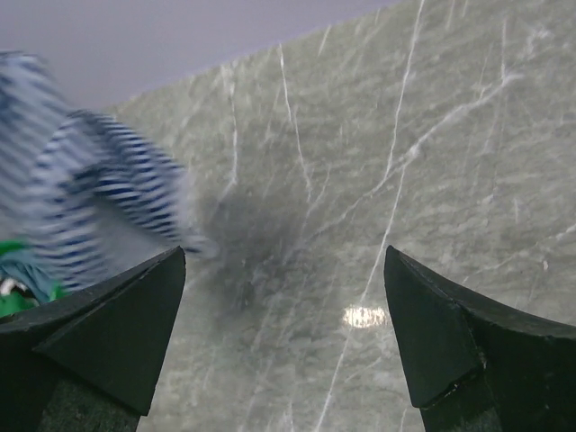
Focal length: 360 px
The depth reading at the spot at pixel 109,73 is 71 cm.
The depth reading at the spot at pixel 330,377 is 38 cm.
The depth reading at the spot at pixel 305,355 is 40 cm.
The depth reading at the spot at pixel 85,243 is 25 cm.
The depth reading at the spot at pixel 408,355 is 12 cm.
